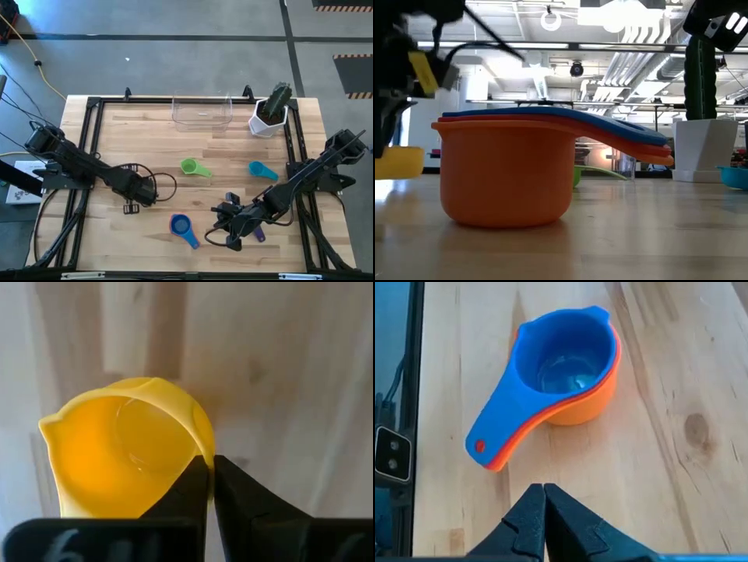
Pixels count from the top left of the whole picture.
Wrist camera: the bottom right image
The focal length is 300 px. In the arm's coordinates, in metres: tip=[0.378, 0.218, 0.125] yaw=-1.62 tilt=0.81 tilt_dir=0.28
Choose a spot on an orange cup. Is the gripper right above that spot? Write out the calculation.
Orange cup: at (571, 368)
Going straight down, the gripper lands at: (588, 533)
Error right in the image ≈ -0.001 m
Error up in the image ≈ 0.133 m
Image right, in the arm's axes = (cos(yaw), sin(yaw)) = (cos(-1.62), sin(-1.62)) = (-0.049, -0.999)
Image up, in the arm's axes = (-sin(yaw), cos(yaw)) = (0.999, -0.049)
Move = error right × image right + error up × image up = -0.001 × (-0.049, -0.999) + 0.133 × (0.999, -0.049) = (0.133, -0.006) m
Target = tip + move = (0.378, 0.218) + (0.133, -0.006) = (0.511, 0.212) m
Distance to move = √(0.133² + (-0.006)²) = 0.133 m
Lined up (within 0.02 m)? 0.133 ≥ 0.02, so no
